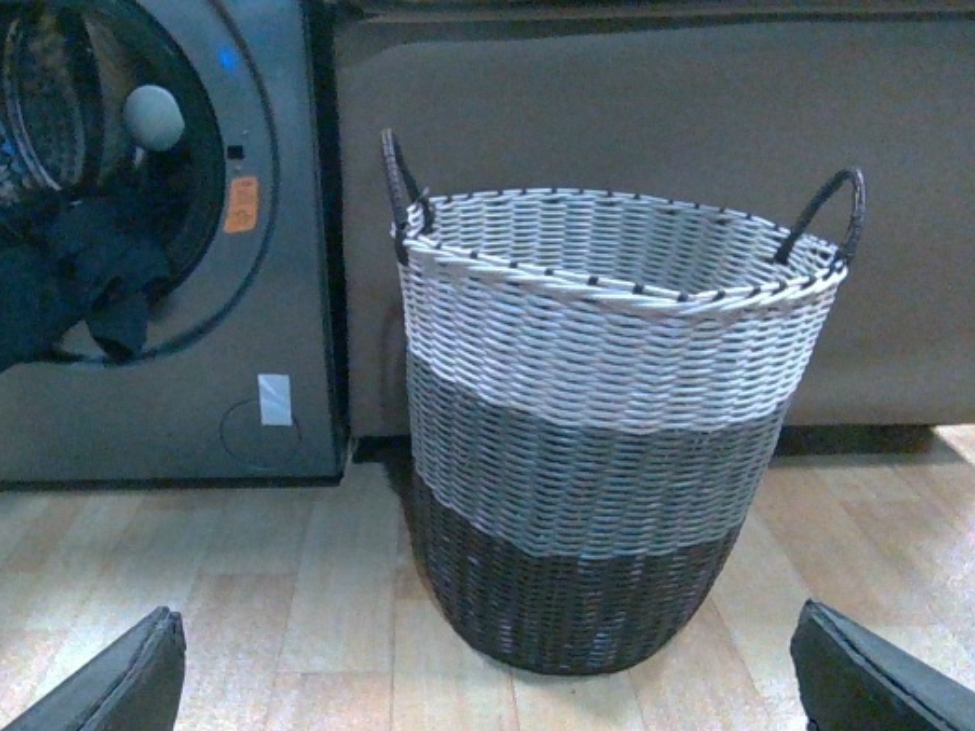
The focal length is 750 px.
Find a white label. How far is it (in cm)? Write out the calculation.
Location: (271, 383)
Edges: (273, 374), (276, 427)
Size in pixels = √((276 - 273)² + (427 - 374)²) = 53 px
Actual size ≈ 7.3 cm
Distance = focal length × actual size / size in pixels = 750 × 7.3 / 53 = 103.3 cm
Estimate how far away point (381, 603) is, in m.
0.87
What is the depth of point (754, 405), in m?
0.61
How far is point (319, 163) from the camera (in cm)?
84.3
